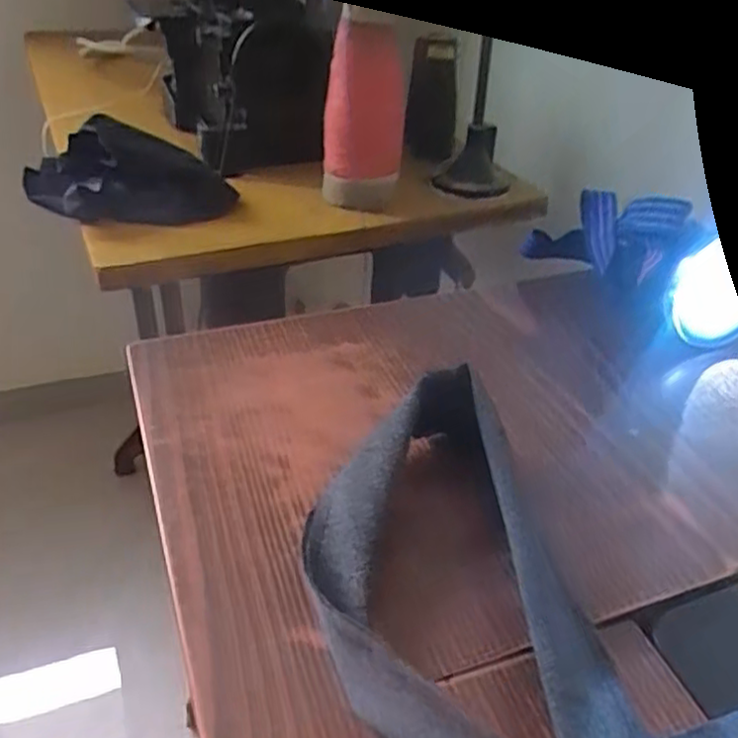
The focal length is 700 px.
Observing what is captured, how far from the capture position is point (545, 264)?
501 mm

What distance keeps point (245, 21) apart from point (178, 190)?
155 mm

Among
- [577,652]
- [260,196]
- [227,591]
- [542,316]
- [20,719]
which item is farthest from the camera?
[20,719]

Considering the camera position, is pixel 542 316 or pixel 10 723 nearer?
pixel 542 316

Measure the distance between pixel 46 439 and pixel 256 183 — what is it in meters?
1.03

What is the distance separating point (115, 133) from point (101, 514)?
3.673 feet

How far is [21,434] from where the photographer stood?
1418mm

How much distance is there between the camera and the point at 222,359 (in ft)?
1.34

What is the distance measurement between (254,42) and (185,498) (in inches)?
18.48

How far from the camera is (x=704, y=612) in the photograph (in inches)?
11.60

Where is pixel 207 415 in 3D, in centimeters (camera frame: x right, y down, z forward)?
(-8.5, 2.4, 36.8)

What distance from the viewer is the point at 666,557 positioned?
12.26 inches

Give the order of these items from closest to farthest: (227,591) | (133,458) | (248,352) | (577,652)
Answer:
(577,652) < (227,591) < (248,352) < (133,458)

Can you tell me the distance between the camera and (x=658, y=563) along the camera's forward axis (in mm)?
308

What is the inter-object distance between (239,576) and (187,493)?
57mm

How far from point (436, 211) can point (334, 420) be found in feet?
0.98

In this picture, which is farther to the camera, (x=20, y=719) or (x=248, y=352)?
(x=20, y=719)

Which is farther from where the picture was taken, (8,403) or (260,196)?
(8,403)

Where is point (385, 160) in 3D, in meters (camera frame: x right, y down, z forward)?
(0.014, -0.174, 0.583)

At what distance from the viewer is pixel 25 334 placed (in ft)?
2.88

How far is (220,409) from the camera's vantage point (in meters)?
0.37

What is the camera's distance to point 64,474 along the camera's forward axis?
1457 mm

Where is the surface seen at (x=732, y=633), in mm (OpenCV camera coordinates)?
(151, 110, 290)
